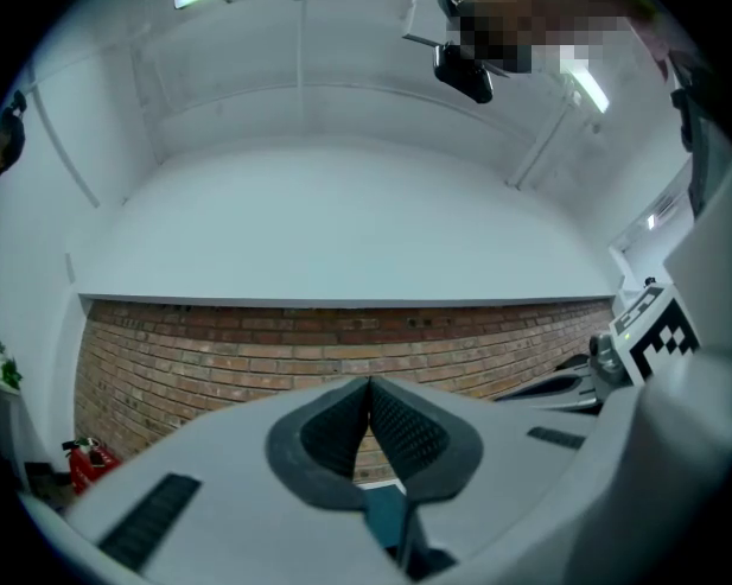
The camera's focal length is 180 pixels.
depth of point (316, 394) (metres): 0.085
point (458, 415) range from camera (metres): 0.061
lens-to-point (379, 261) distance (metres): 0.719
